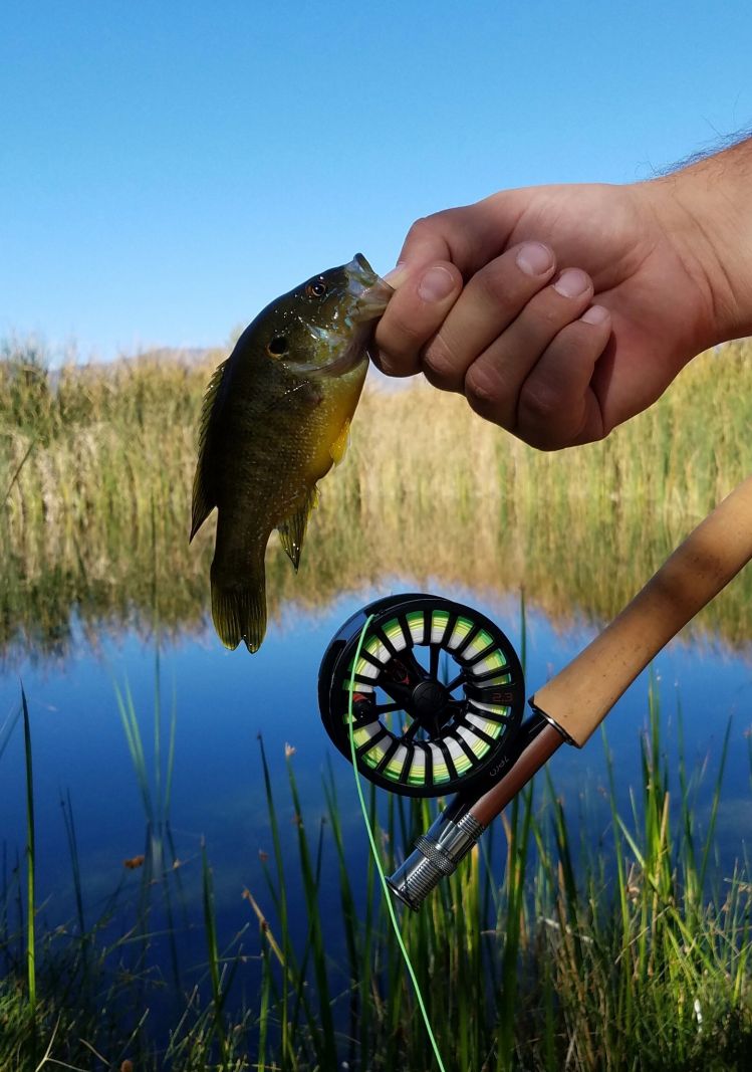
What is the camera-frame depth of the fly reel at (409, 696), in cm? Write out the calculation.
Edges: (317, 696), (524, 696)
Physical size parallel to the image plane ≈ 7.6 cm
Size in the image = 524 − 317 = 207 px
Focal length ≈ 830 px
Depth = focal length × physical size / size in the image = 830 × 7.6 / 207 = 30.5 cm
